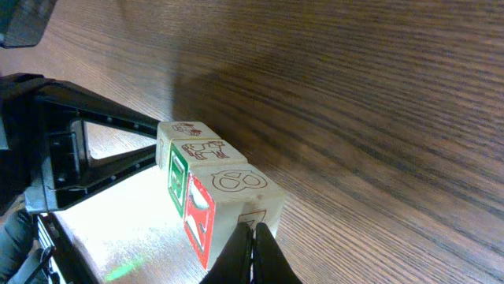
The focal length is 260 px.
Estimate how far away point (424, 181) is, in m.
0.098
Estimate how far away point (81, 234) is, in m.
0.372
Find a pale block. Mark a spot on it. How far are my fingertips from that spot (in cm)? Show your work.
Where the fingertips would meet: at (249, 235), depth ~ 9.5 cm
Pale block: at (235, 196), depth ~ 9.2 cm
Forward = object depth - fingertip depth = 9.2 - 9.5 = -0.3 cm
Right of the fingertips ~ -0.5 cm
Down from the fingertips ~ -1.5 cm
Total distance = sqrt(forward**2 + right**2 + down**2) = sqrt((-0.3)**2 + (-0.5)**2 + (-1.5)**2) = 1.6 cm
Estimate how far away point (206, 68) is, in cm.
16.6
